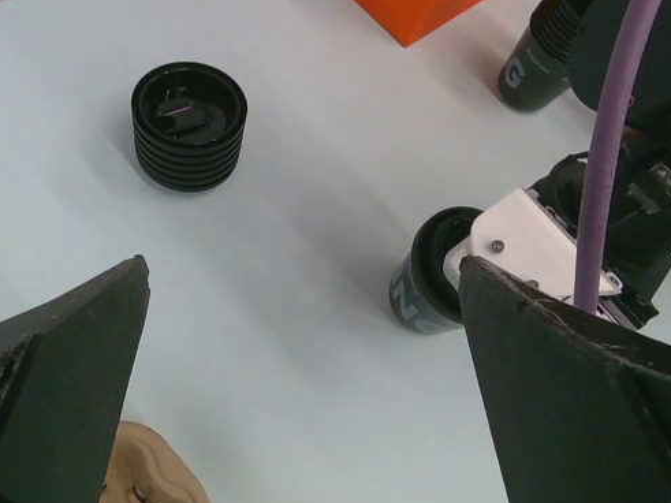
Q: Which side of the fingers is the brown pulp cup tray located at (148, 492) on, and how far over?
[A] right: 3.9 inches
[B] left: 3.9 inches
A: B
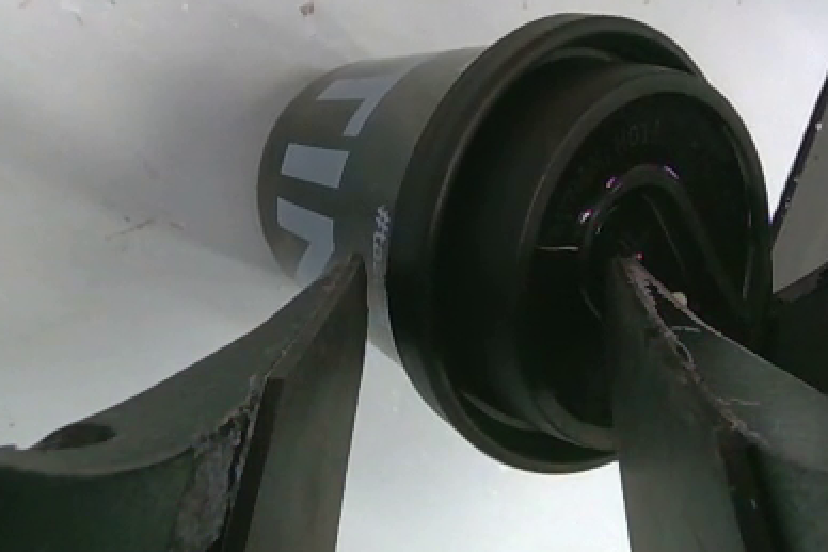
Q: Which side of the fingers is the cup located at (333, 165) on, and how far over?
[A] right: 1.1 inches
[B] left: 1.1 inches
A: B
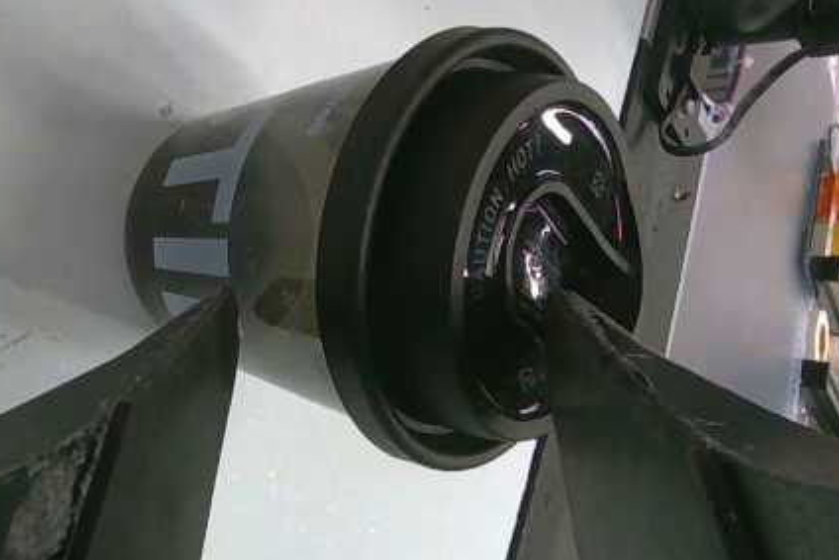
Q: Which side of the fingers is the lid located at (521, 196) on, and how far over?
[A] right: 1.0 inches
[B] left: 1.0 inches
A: A
